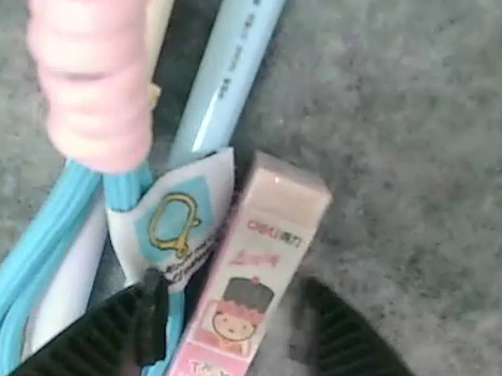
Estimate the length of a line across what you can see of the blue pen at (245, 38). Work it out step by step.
Actual size ~ 1.1 cm
Opposite edges: (213, 26), (266, 46)
Size in pixels = sqrt((266 - 213)**2 + (46 - 26)**2) = 57 px
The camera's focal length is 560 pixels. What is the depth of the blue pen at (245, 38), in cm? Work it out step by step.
Distance from the camera = focal length * actual size / size in pixels = 560 * 1.1 / 57 = 10.8 cm
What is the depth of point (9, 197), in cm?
12.8
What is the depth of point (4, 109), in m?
0.120
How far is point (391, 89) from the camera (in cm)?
11.6
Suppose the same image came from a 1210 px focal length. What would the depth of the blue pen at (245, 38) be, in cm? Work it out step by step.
Distance from the camera = focal length * actual size / size in pixels = 1210 * 1.1 / 57 = 23.4 cm
